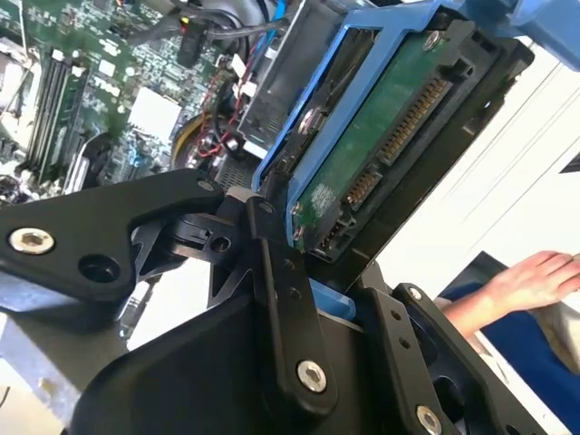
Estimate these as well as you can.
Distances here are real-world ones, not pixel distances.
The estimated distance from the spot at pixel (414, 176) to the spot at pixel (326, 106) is 63 millimetres.
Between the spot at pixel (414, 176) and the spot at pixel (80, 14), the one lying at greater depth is the spot at pixel (80, 14).
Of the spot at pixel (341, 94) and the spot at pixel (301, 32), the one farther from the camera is the spot at pixel (301, 32).
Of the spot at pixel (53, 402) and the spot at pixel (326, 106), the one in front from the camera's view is the spot at pixel (53, 402).
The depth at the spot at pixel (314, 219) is 116 millimetres.
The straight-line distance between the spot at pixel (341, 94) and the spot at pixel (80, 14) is 357 millimetres.
